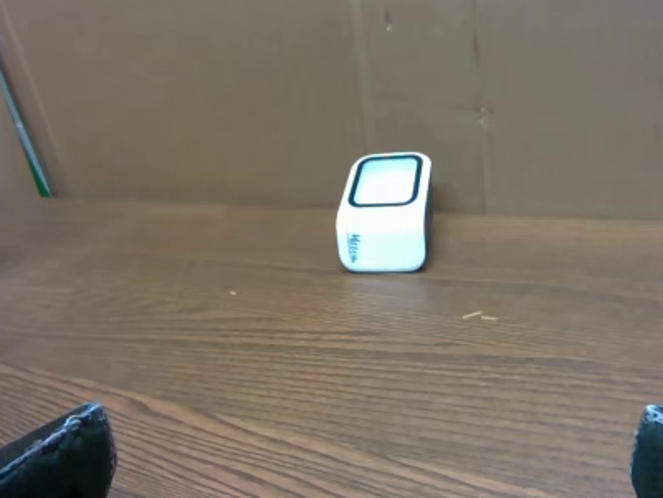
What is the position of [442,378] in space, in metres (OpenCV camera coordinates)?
(0.081, 0.093, 0.383)

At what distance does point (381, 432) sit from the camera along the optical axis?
34.8 centimetres

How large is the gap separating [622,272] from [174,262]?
48.6cm

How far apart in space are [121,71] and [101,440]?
2.793 feet

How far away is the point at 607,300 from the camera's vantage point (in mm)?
432

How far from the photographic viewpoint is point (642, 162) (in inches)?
20.73

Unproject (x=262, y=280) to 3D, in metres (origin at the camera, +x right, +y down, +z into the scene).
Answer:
(-0.071, 0.033, 0.571)

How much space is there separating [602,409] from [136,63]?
2.520 feet

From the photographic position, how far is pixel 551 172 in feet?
1.89

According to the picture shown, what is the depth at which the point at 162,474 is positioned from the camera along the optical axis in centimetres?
35.2

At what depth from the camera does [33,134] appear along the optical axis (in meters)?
1.03

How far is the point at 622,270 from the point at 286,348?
307 mm

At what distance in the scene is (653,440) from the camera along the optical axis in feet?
0.28

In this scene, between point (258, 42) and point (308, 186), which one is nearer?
point (258, 42)

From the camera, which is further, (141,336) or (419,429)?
(141,336)

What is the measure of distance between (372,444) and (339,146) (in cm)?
43.7

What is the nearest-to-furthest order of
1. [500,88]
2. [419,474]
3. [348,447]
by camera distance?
[419,474], [348,447], [500,88]

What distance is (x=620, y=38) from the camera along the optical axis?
1.599 ft

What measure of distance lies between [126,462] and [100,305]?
0.25m

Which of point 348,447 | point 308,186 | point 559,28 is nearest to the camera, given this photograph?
point 348,447

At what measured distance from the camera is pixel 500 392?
36.0cm

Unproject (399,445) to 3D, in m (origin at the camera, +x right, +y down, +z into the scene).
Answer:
(0.043, 0.123, 0.335)

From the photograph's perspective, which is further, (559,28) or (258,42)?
(258,42)
